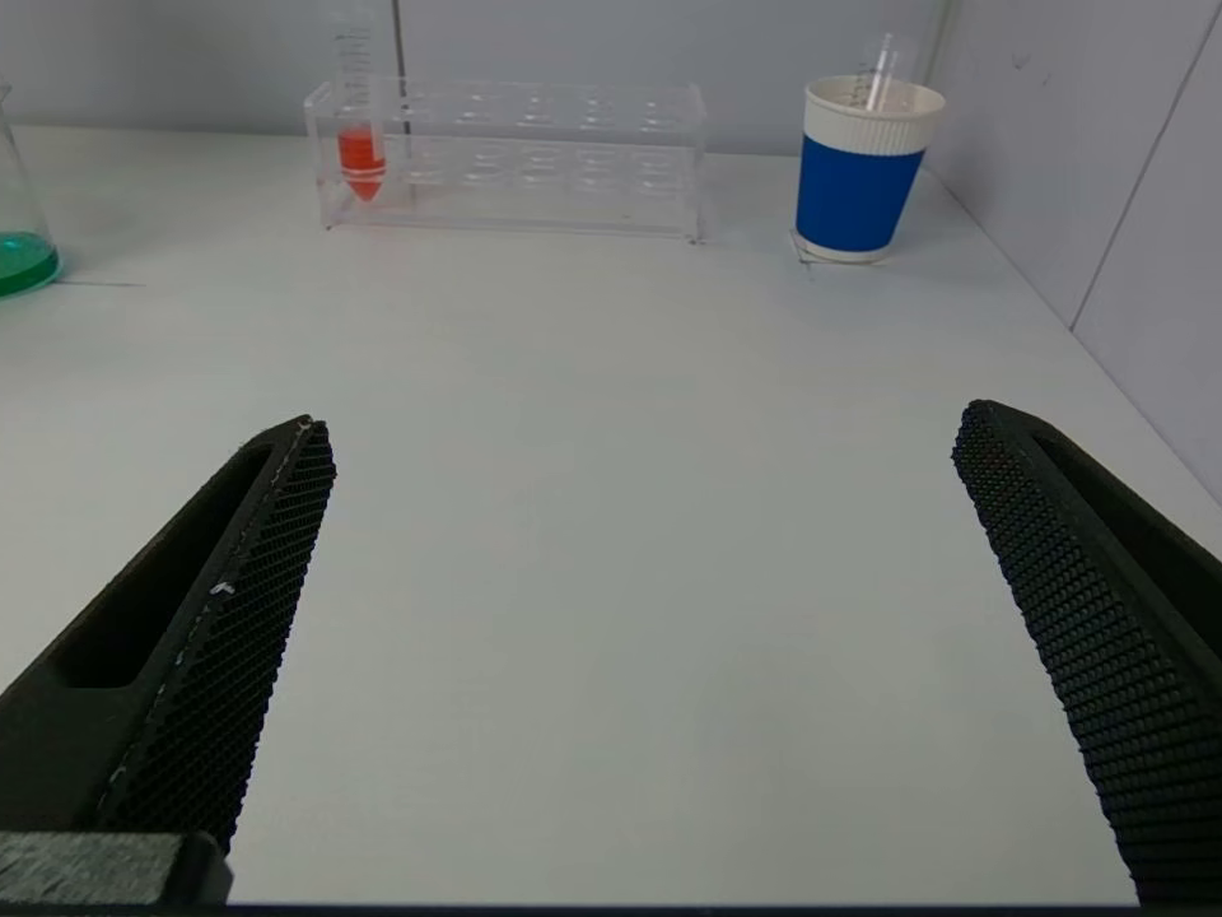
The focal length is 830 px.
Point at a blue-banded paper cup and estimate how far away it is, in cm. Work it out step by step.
Position in the image: (864, 144)
Edge pixels: (860, 262), (874, 111)
Size in the image = √((874 - 860)² + (262 - 111)²) = 152 px
Actual size ≈ 8.9 cm
Depth = focal length · actual size / size in the image = 830 · 8.9 / 152 = 48.6 cm
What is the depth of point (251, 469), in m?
0.11
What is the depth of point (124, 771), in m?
0.07
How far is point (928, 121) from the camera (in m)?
0.45
